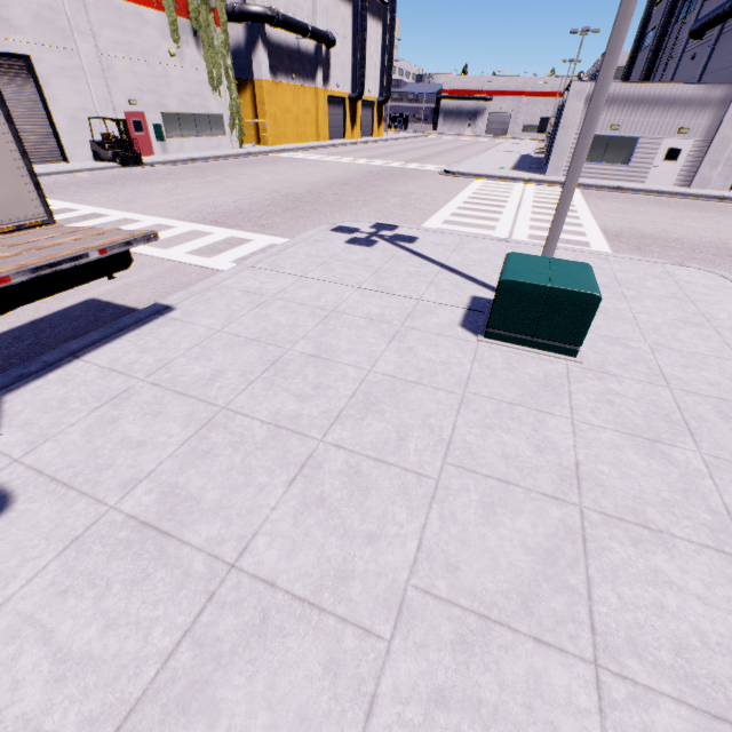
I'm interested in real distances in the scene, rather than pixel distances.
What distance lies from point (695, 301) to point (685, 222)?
1090cm

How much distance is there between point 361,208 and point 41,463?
13.5 metres

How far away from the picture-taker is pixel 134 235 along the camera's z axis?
466 centimetres

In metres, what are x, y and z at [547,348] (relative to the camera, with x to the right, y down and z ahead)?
(2.68, -0.26, 5.41)

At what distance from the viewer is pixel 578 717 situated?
2.12 metres

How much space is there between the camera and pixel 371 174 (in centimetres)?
2300

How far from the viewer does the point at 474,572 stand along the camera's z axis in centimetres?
277

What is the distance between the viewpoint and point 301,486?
336 cm

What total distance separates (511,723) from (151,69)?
32141 mm

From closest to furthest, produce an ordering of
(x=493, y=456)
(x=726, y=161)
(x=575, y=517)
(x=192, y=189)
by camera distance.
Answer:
(x=575, y=517) → (x=493, y=456) → (x=192, y=189) → (x=726, y=161)

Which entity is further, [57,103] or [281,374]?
[57,103]

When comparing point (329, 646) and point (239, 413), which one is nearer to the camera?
point (329, 646)

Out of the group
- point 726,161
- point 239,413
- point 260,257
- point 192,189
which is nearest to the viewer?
point 239,413

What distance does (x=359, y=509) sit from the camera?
319cm

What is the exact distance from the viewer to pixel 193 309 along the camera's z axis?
20.4ft

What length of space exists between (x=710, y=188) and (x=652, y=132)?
4.81m

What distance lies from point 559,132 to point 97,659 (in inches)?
1157

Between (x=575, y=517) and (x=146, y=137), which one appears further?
(x=146, y=137)

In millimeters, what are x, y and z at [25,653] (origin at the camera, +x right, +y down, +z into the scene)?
(-2110, 1784, 2270)

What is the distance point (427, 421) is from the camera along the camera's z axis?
4.15 m

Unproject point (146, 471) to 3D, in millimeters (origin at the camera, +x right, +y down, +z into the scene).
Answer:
(-2051, 991, 3428)

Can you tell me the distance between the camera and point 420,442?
153 inches

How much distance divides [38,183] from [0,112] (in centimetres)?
101
